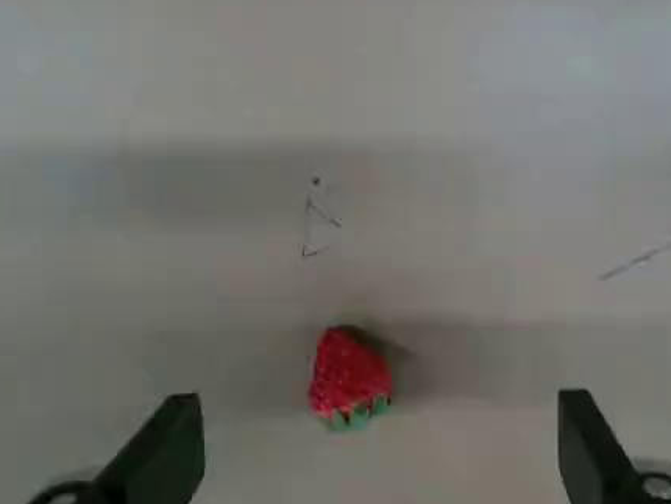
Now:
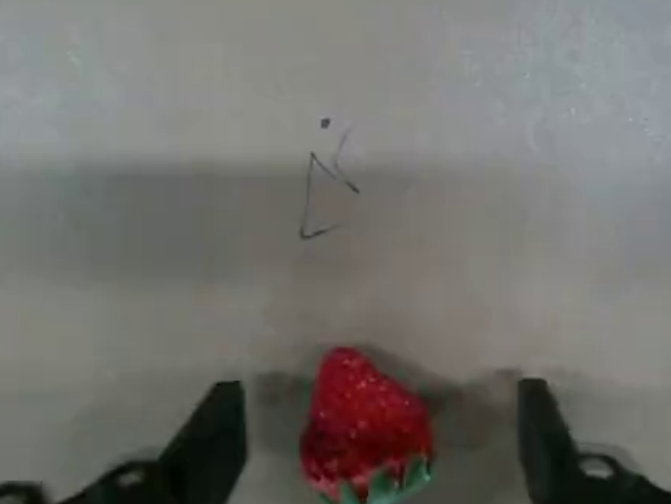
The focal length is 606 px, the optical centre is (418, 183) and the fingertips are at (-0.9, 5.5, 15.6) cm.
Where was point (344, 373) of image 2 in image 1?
[334, 345]
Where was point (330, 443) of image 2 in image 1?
[325, 388]
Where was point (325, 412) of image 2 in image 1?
[322, 369]
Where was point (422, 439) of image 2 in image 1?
[385, 385]
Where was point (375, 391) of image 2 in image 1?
[355, 357]
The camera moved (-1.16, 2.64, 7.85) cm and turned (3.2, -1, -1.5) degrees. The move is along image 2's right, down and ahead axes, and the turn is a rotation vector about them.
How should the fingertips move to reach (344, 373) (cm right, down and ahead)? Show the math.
Same point in image 1: (334, 345)
Lens distortion: small
With the camera's turn undone = (334, 345) rotated by (-3.2, 1, 1.5) degrees = (339, 379)
Parallax in y = 379 - 373 = 6 px, too small to triangulate
Depth by eye ≈ 14.8 cm
Right of the camera = (x - centre x) * depth / focal length = (344 - 418) * 14.8 / 606 = -1.8 cm
Down from the camera = (y - centre y) * depth / focal length = (373 - 183) * 14.8 / 606 = 4.6 cm
Offset = (right, down, depth) - fingertips = (-1.8, 4.6, 14.8) - (-0.9, 5.5, 15.6) = (-0.9, -0.9, -0.8) cm
Would closing now pinch that exact spot? yes
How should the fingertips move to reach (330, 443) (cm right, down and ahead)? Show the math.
Same point in image 1: (325, 388)
Lens distortion: small
With the camera's turn undone = (325, 388) rotated by (-3.2, 1, 1.5) degrees = (328, 423)
Parallax in y = 423 - 443 = -20 px
Pixels from centre = 423 - 183 = 240 px
Depth = (focal length * move down - pixels from centre * move ahead) / parallax = (606 * 2.64 - 240 * 7.85) / (-20) = (1599.84 - 1884) / (-20) = -284.16 / (-20) = 14.2 cm
Right of the camera = (x - centre x) * depth / focal length = (330 - 418) * 14.2 / 606 = -2.1 cm
Down from the camera = (y - centre y) * depth / focal length = (443 - 183) * 14.2 / 606 = 6.1 cm
Offset = (right, down, depth) - fingertips = (-2.1, 6.1, 14.2) - (-0.9, 5.5, 15.6) = (-1.2, 0.6, -1.4) cm
Would closing now pinch that exact spot? yes
